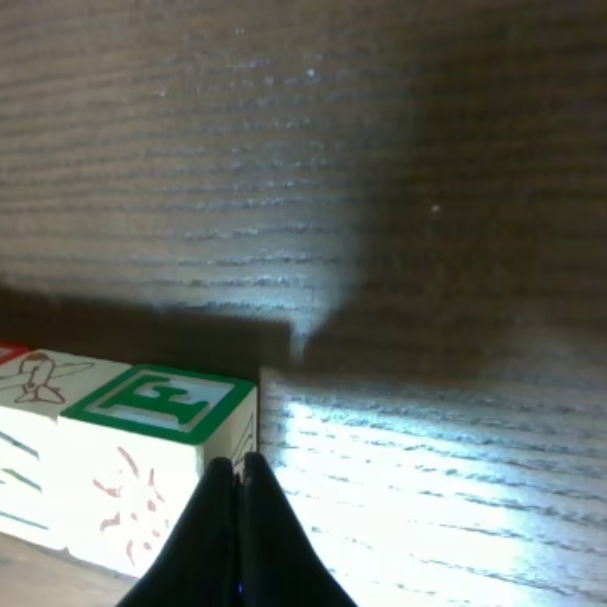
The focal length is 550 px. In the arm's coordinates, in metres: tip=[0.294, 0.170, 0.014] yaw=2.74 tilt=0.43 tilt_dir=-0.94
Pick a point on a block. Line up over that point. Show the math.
Block: at (169, 418)
Going straight down, the gripper lands at: (269, 439)
Offset right in the picture ≈ -0.013 m
Offset up in the picture ≈ 0.012 m
Picture right, in the arm's axes = (cos(yaw), sin(yaw)) = (cos(2.74), sin(2.74)) = (-0.920, 0.391)
Picture up, in the arm's axes = (-sin(yaw), cos(yaw)) = (-0.391, -0.920)
Move = offset right × picture right + offset up × picture up = -0.013 × (-0.920, 0.391) + 0.012 × (-0.391, -0.920) = (0.007, -0.016) m
Target = tip + move = (0.294, 0.170) + (0.007, -0.016) = (0.301, 0.154) m
Distance to move = √(0.007² + (-0.016)²) = 0.017 m
Lined up already (within 0.02 m)? 0.017 < 0.02, so yes
